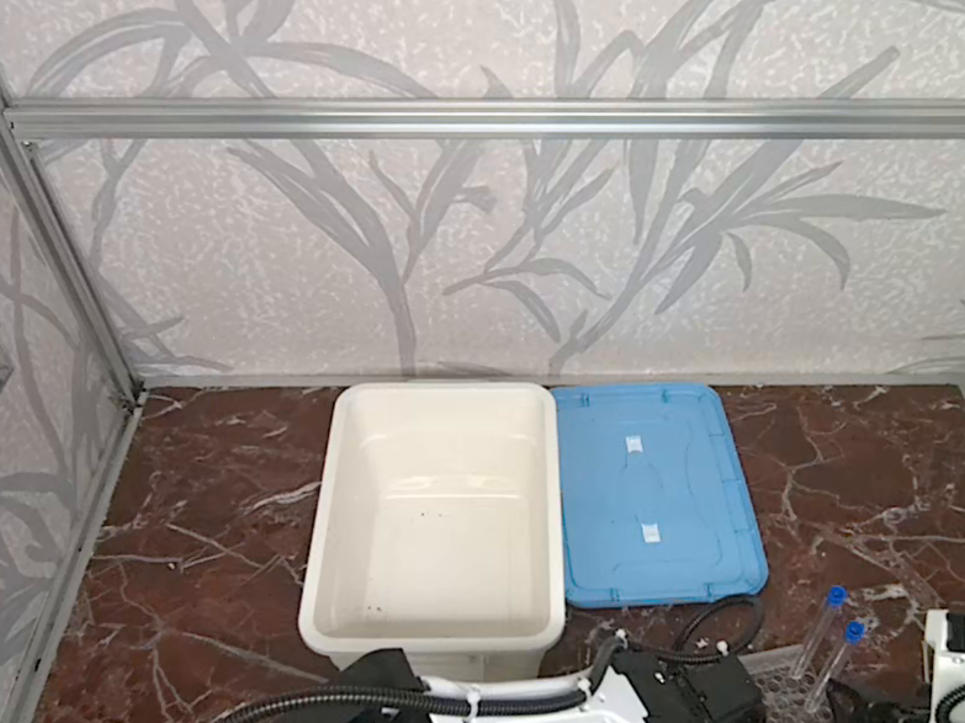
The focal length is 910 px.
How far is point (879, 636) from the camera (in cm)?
99.4
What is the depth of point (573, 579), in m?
1.036
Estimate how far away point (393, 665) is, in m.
0.522
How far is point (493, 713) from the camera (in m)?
0.536
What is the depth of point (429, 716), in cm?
51.2
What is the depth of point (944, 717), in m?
0.656
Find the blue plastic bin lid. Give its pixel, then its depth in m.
(678, 525), 1.080 m
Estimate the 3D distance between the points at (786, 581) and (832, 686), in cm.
29.0
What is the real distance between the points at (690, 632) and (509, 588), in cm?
25.3
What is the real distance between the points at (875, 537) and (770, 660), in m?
0.247
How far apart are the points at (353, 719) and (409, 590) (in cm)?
52.2
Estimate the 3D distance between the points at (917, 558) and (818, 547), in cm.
11.3
